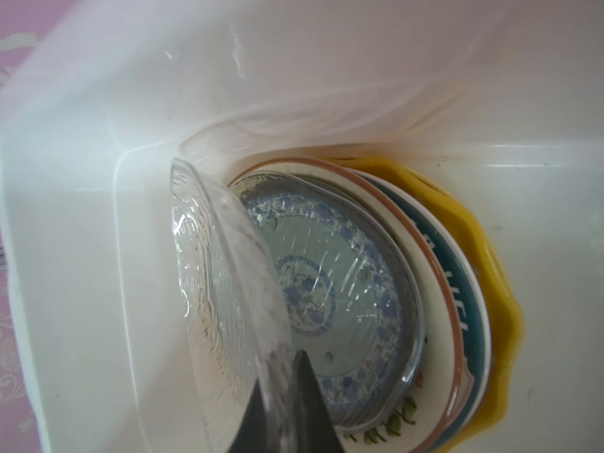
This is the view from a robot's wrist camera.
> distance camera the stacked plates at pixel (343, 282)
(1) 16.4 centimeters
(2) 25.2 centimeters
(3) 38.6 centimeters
1
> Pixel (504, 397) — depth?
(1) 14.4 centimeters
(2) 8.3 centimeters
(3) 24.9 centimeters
1
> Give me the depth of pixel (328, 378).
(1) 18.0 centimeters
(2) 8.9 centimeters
1
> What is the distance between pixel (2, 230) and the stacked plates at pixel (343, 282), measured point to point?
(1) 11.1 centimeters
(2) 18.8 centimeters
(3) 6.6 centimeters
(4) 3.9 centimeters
2
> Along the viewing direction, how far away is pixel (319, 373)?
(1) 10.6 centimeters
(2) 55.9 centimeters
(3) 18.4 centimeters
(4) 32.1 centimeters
3
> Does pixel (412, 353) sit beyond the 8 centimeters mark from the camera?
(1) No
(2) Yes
2
